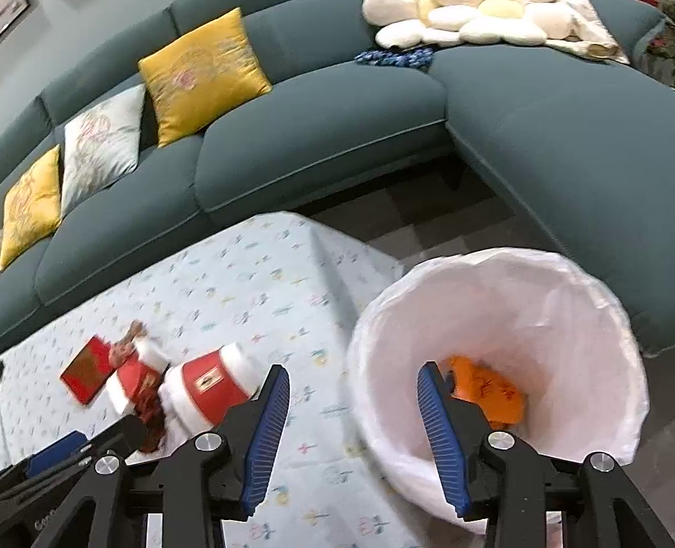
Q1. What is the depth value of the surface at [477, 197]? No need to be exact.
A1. 105 centimetres

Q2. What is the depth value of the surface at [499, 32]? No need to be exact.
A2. 86 centimetres

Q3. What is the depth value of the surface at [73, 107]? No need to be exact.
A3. 109 centimetres

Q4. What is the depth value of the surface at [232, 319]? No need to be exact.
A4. 40 centimetres

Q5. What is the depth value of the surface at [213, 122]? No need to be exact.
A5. 107 centimetres

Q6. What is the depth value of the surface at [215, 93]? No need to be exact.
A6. 100 centimetres

